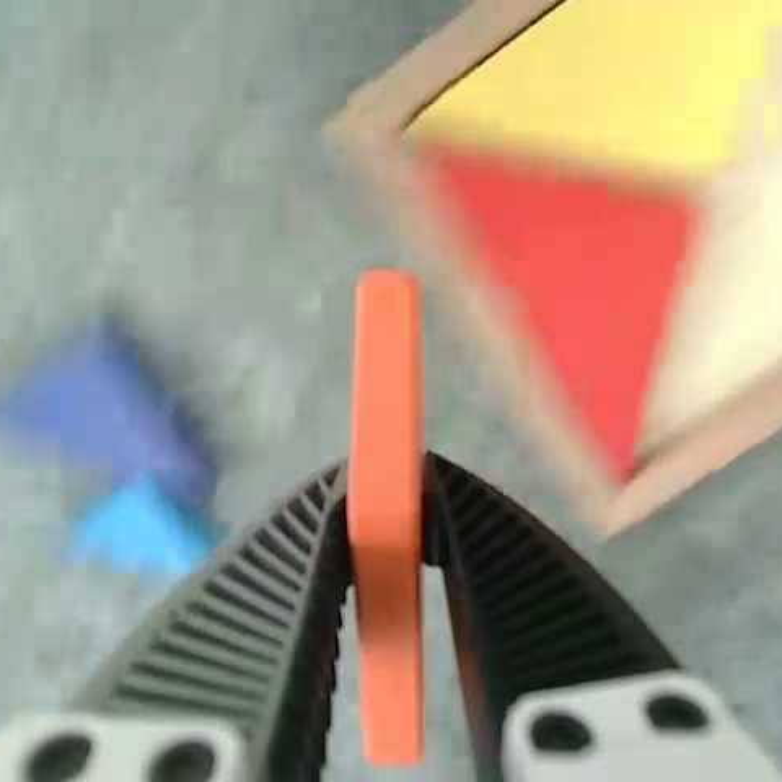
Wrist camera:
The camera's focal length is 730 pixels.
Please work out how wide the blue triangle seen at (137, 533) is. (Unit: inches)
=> About 1.3 inches.
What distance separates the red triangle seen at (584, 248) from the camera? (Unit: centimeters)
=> About 15.9 centimeters.
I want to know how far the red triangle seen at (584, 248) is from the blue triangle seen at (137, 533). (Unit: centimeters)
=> About 13.0 centimeters.
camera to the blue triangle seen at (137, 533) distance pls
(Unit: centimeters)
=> About 18.7 centimeters.
